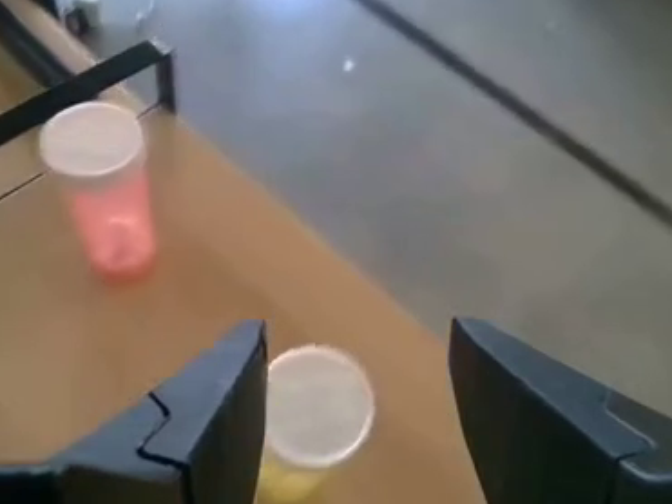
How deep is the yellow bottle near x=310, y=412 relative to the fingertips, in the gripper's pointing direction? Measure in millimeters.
8 mm

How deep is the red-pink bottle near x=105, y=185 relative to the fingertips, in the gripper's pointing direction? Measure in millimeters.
55 mm

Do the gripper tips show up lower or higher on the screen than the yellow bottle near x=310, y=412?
higher

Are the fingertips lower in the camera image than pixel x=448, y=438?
no

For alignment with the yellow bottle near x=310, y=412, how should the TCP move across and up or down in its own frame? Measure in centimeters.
1.1 cm left, then 2.2 cm down

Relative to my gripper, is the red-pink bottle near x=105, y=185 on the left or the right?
left

